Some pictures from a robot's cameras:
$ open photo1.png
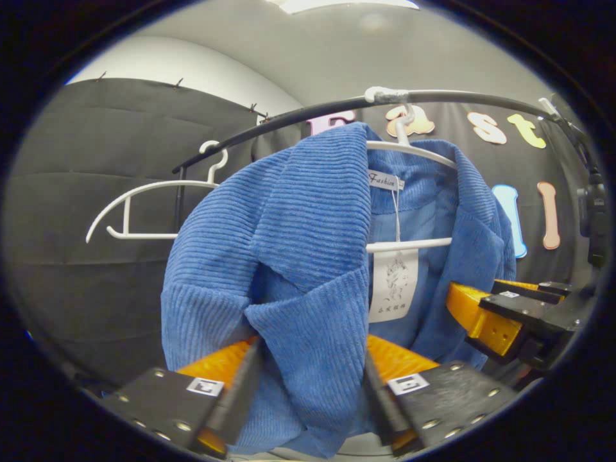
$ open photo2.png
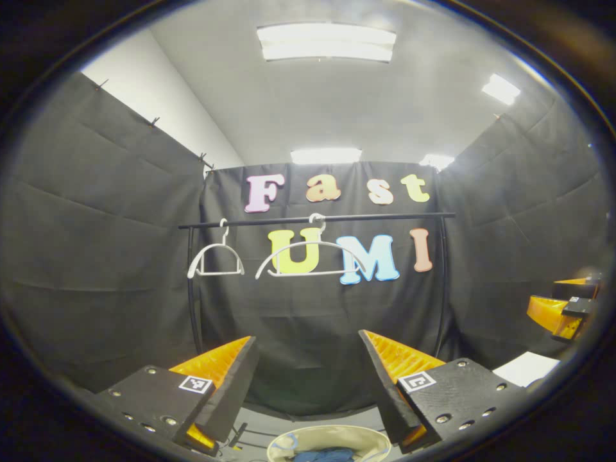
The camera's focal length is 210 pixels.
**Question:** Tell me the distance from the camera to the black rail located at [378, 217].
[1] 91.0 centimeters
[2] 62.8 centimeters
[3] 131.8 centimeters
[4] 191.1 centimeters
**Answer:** [2]

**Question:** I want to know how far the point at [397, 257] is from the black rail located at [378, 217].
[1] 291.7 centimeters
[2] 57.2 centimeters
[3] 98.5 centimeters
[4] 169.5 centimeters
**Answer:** [2]

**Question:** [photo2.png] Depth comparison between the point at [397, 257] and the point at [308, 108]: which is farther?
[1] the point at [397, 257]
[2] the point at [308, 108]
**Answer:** [2]

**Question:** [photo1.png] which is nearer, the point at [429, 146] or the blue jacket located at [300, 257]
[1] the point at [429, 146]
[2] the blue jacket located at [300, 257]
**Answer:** [2]

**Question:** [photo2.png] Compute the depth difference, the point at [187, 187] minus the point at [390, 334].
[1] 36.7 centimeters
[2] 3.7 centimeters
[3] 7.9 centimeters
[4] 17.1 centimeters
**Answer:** [1]

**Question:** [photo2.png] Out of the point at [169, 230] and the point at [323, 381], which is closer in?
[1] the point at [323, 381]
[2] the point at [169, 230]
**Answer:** [1]

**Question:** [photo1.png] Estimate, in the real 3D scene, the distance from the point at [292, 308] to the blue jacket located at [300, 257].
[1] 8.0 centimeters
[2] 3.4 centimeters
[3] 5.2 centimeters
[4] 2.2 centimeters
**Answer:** [2]

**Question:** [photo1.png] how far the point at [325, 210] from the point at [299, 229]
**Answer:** 1.9 centimeters

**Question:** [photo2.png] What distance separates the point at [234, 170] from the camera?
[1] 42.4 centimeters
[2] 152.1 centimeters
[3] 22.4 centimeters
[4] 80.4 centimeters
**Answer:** [2]

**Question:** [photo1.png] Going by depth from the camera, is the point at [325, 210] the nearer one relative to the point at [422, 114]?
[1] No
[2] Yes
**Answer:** [2]

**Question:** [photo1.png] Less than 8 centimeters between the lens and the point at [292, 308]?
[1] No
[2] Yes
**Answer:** [1]

